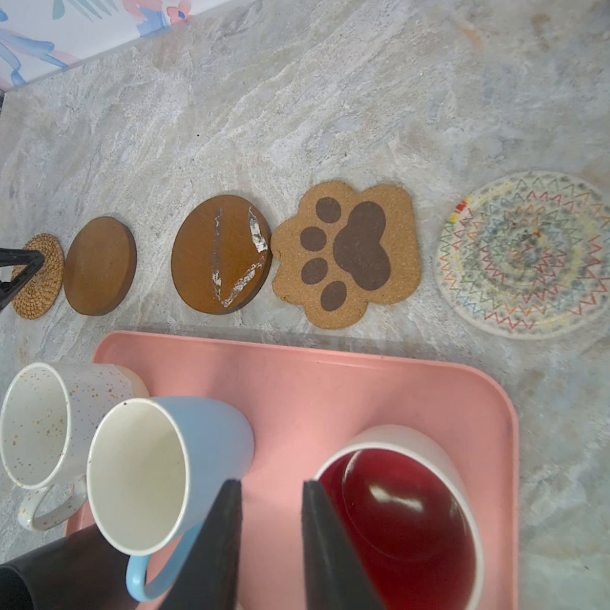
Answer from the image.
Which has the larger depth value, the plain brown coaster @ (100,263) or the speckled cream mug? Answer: The plain brown coaster
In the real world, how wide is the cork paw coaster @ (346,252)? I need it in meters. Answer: ~0.122 m
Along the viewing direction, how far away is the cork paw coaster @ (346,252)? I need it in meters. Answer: ~0.287 m
